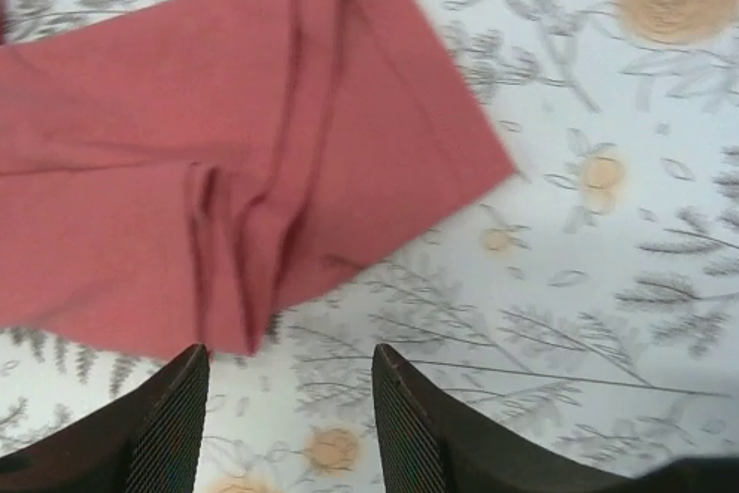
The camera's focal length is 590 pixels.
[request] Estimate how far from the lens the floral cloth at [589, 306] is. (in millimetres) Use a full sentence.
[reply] The image puts the floral cloth at a depth of 209 millimeters.
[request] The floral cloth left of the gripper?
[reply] no
